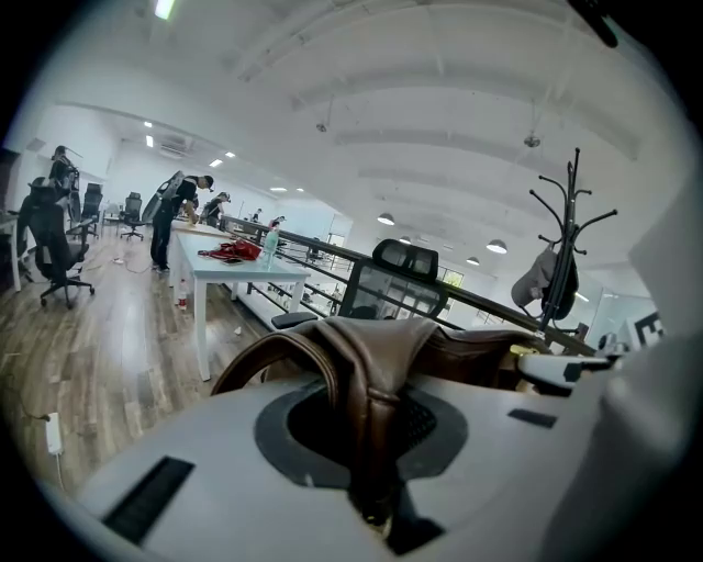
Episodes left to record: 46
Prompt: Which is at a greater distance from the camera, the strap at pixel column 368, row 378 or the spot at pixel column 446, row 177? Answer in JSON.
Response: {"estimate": "spot at pixel column 446, row 177"}

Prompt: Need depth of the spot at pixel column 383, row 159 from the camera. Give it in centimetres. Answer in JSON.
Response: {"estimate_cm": 339}

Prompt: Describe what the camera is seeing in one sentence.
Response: A fisheye view of a bright open office with a brown leather item close to the camera, white tables, office chairs and people working in the background.

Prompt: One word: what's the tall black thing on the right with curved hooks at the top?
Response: Rack

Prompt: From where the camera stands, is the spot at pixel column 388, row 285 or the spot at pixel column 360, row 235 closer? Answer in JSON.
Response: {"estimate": "spot at pixel column 388, row 285"}

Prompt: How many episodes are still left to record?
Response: There are 46 episodes left to record.

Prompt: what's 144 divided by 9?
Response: It's 16

